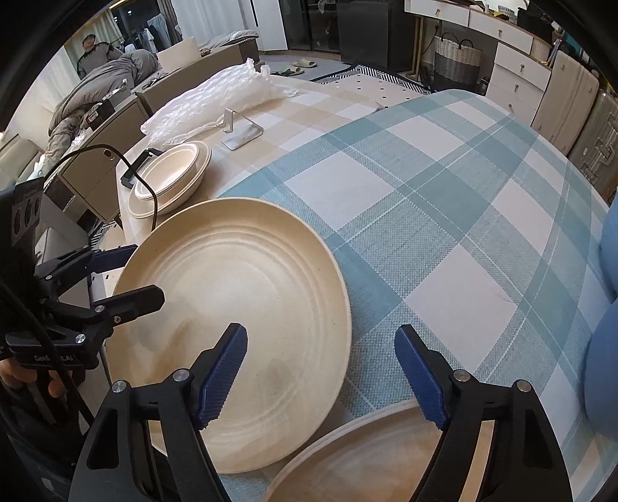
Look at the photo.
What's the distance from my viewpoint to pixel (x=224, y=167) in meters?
approx. 0.388 meters
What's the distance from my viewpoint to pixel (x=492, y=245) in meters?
approx. 0.194 meters
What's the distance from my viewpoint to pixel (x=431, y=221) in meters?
approx. 0.215 meters
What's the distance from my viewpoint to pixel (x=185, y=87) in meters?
approx. 0.795 meters
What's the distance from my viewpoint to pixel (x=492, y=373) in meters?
approx. 0.141 meters
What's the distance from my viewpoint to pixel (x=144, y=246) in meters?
approx. 0.198 meters
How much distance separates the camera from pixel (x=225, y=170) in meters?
approx. 0.383 meters
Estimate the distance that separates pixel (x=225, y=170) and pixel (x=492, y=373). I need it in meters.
approx. 0.479 meters
